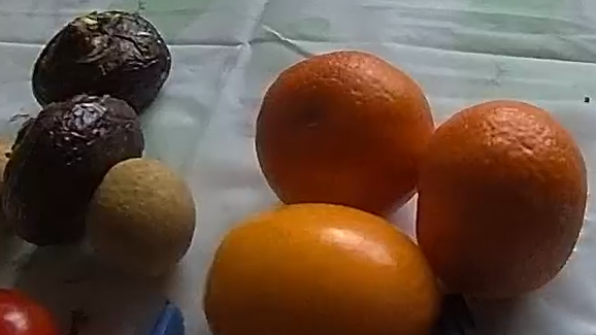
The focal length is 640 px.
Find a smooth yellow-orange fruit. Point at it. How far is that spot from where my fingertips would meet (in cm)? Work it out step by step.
Where the fingertips would meet: at (312, 324), depth ≈ 12.9 cm
Smooth yellow-orange fruit: at (321, 295), depth ≈ 10.3 cm
Forward = object depth - fingertip depth = 10.3 - 12.9 = -2.6 cm
Right of the fingertips ≈ 0.1 cm
Down from the fingertips ≈ -1.3 cm
Distance = √(forward² + right² + down²) = √((-2.6)² + 0.1² + (-1.3)²) = 2.9 cm
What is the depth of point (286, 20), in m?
0.20
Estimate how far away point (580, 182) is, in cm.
10.9
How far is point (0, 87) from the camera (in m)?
0.21
